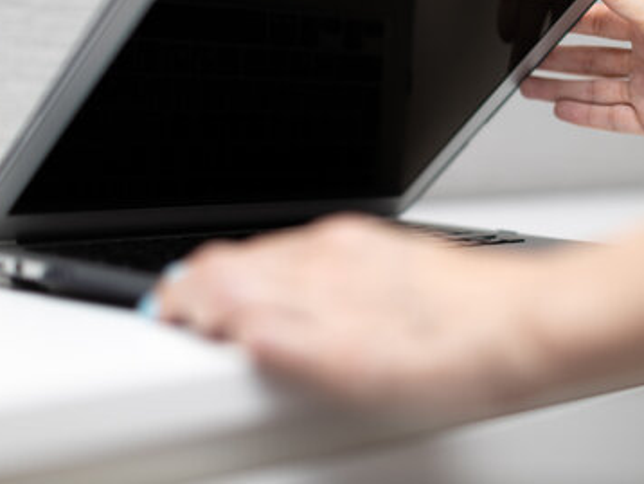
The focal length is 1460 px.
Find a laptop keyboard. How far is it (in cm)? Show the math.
Position in the image: (186, 243)
Edge pixels: (27, 247), (520, 236)
Apparent span = √((520 − 27)² + (247 − 236)²) = 493 px
Real span ≈ 25.1 cm
Depth = focal length × real span ÷ apparent span = 1460 × 25.1 ÷ 493 = 74.3 cm
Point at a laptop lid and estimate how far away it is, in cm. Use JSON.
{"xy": [270, 81], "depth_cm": 82.3}
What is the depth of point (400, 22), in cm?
86.9
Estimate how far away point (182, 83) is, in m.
0.778
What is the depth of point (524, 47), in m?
0.918
